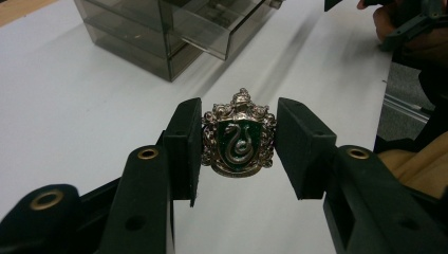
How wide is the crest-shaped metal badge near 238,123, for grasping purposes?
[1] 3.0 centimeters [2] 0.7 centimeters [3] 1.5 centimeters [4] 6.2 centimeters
1
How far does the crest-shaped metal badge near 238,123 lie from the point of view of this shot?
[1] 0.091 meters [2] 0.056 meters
1
